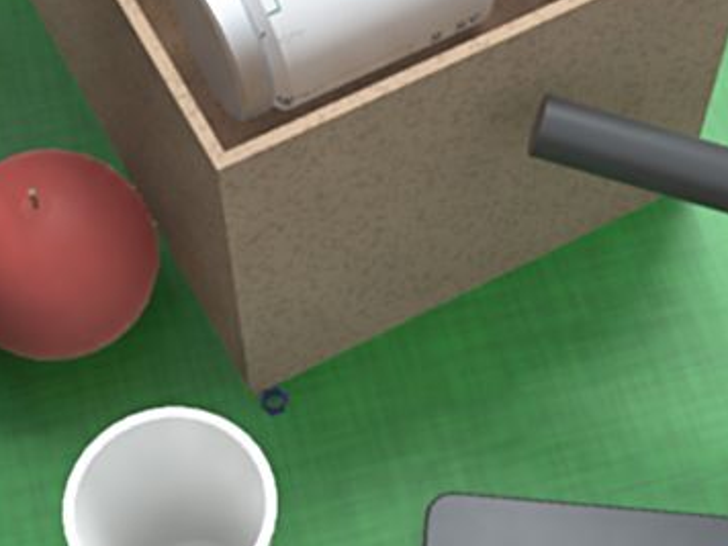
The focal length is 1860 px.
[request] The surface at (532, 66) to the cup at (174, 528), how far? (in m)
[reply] 0.215 m
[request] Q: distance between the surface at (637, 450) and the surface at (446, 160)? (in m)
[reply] 0.148 m
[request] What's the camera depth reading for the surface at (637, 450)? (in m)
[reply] 0.711 m
